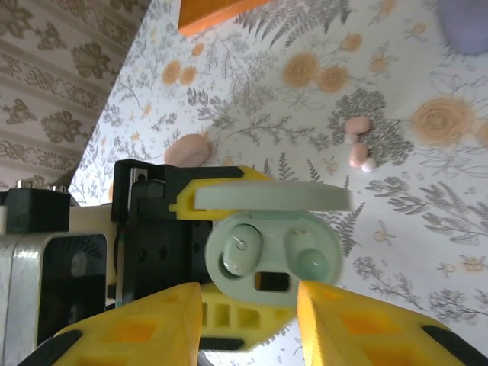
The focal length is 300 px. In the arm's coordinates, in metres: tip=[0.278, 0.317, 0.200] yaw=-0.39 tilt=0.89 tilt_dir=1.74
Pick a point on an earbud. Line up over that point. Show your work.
Earbud: at (243, 250)
Going straight down, the gripper lands at: (374, 276)
Offset right in the picture: about -0.017 m
Offset up in the picture: about 0.017 m
Picture right, in the arm's axes = (cos(yaw), sin(yaw)) = (cos(-0.39), sin(-0.39)) = (0.925, -0.380)
Picture up, in the arm's axes = (-sin(yaw), cos(yaw)) = (0.380, 0.925)
Move = offset right * picture right + offset up * picture up = -0.017 * (0.925, -0.380) + 0.017 * (0.380, 0.925) = (-0.009, 0.022) m
Target = tip + move = (0.278, 0.317) + (-0.009, 0.022) = (0.269, 0.339) m
Length of the move = sqrt((-0.009)^2 + 0.022^2) = 0.024 m
Already lined up (within 0.02 m)? 0.024 >= 0.02, so no
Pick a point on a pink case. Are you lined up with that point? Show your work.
Pink case: at (184, 151)
Going straight down, the gripper lands at: (374, 276)
Offset right in the picture: about -0.180 m
Offset up in the picture: about 0.140 m
Picture right, in the arm's axes = (cos(yaw), sin(yaw)) = (cos(-0.39), sin(-0.39)) = (0.925, -0.380)
Picture up, in the arm's axes = (-sin(yaw), cos(yaw)) = (0.380, 0.925)
Move = offset right * picture right + offset up * picture up = -0.180 * (0.925, -0.380) + 0.140 * (0.380, 0.925) = (-0.113, 0.198) m
Target = tip + move = (0.278, 0.317) + (-0.113, 0.198) = (0.165, 0.515) m
Length of the move = sqrt((-0.113)^2 + 0.198^2) = 0.228 m
Lined up (within 0.02 m)? 0.228 >= 0.02, so no
